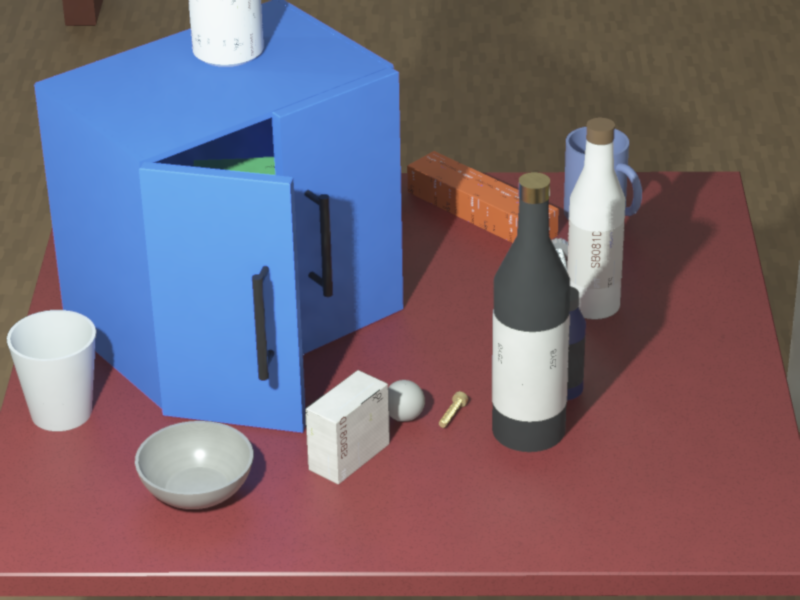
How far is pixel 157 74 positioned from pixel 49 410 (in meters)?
0.37

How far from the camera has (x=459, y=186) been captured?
2.54 m

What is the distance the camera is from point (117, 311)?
2250mm

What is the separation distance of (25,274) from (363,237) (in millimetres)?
1684

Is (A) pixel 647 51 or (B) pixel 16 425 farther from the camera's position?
(A) pixel 647 51

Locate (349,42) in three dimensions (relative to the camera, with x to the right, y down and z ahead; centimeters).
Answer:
(-5.4, -27.5, 227.6)

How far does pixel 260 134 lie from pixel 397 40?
7.194ft

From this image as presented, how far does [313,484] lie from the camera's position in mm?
2141

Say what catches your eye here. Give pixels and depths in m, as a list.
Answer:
- box (469,195): 2.522 m

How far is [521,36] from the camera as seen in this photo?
4598 mm

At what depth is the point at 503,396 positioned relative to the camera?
2.15 meters

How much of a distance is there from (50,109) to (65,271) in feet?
0.68

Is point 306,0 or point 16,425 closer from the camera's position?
point 16,425

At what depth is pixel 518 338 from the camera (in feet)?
6.89

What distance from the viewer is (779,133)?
423.6 centimetres

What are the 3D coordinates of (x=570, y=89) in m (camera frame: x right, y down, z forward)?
(0.352, -0.435, 4.399)

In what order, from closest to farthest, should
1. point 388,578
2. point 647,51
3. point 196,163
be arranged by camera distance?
1. point 388,578
2. point 196,163
3. point 647,51

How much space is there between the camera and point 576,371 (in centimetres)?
223.3
